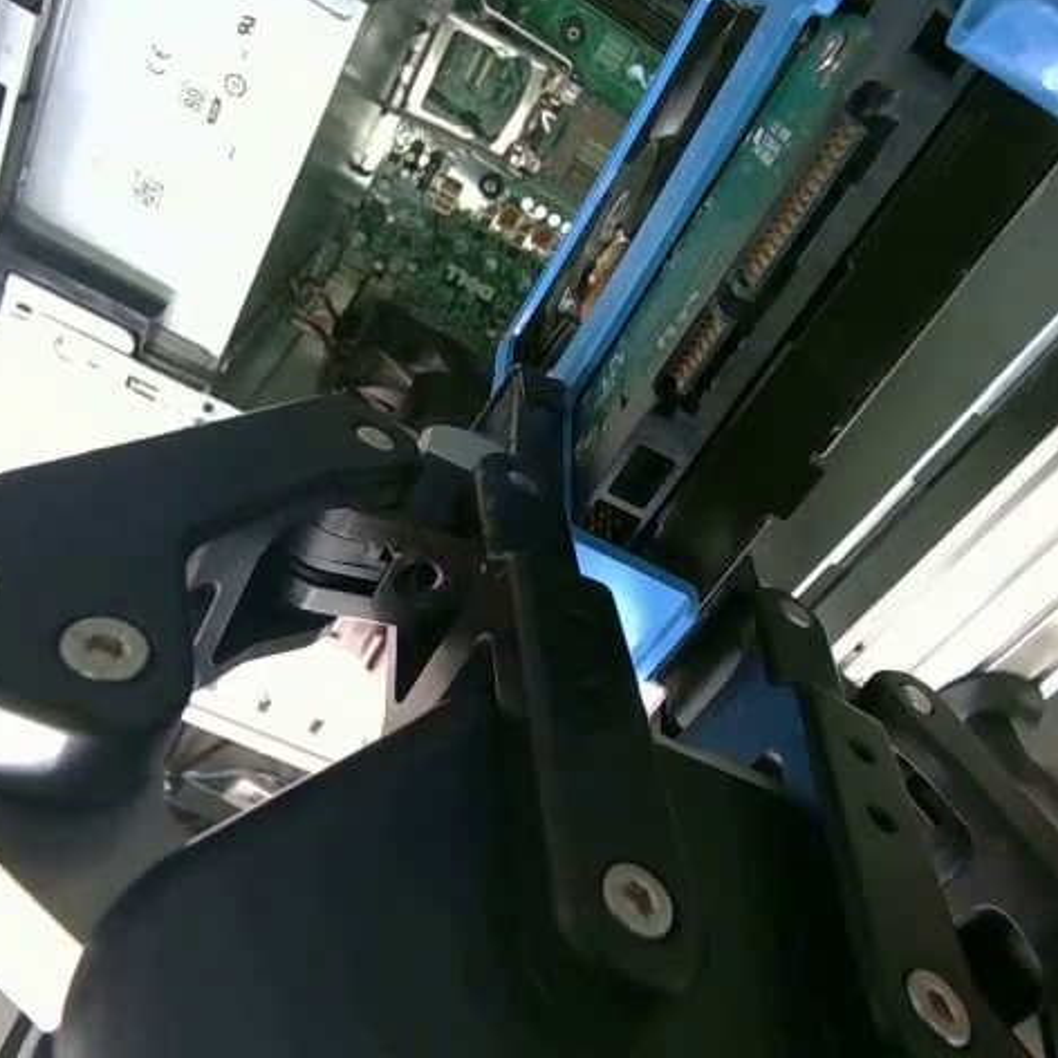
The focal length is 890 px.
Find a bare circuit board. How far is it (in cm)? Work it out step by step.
Pixel: (769, 184)
Edge pixels: (579, 475), (869, 35)
Apparent size = √((869 - 579)² + (475 - 35)²) = 527 px
Real size ≈ 6.9 cm
Depth = focal length × real size / apparent size = 890 × 6.9 / 527 = 11.7 cm
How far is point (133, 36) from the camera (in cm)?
26.0
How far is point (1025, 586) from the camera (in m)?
0.56
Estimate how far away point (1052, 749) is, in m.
1.78
